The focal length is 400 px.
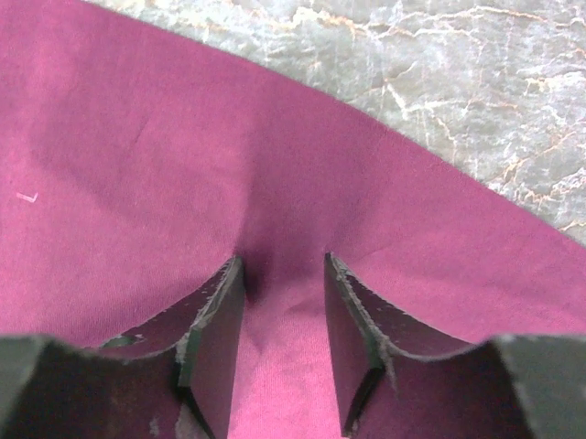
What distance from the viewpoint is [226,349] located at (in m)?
0.103

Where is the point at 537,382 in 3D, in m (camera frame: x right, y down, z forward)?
(0.020, 0.013, 0.032)

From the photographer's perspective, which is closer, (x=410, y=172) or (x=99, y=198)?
(x=99, y=198)

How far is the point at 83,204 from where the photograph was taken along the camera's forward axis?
13.7 cm

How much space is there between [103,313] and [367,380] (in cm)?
11.8

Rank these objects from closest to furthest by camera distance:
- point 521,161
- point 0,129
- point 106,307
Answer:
point 0,129, point 106,307, point 521,161

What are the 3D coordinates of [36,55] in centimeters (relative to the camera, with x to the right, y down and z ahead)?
(-7.8, -5.0, 11.9)

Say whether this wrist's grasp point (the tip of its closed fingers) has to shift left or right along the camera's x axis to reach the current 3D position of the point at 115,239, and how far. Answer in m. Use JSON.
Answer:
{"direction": "left", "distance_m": 0.061}

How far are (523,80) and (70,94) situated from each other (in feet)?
0.547

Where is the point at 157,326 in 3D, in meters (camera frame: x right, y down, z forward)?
(-0.029, 0.023, 0.083)

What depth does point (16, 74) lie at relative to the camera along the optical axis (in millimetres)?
119

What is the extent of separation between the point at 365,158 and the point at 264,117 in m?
0.042

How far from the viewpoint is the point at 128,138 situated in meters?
0.133

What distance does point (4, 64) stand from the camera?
11.7cm

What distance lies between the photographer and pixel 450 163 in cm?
16.2

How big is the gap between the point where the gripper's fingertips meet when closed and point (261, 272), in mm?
13

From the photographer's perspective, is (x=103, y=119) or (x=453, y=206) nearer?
(x=103, y=119)

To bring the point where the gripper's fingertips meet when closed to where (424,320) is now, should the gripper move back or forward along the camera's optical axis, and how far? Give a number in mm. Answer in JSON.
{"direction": "forward", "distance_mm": 33}

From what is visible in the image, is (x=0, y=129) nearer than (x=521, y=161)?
Yes

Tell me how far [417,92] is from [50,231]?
143 millimetres

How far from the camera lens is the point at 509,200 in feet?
0.570

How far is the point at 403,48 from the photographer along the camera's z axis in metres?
0.144

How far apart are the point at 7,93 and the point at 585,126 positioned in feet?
0.724

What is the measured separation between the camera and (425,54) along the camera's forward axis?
0.479 feet

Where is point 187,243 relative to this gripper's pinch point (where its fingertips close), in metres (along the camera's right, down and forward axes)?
(-0.036, -0.008, 0.000)

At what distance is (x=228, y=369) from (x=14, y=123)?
0.102 meters

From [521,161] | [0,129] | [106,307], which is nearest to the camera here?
[0,129]
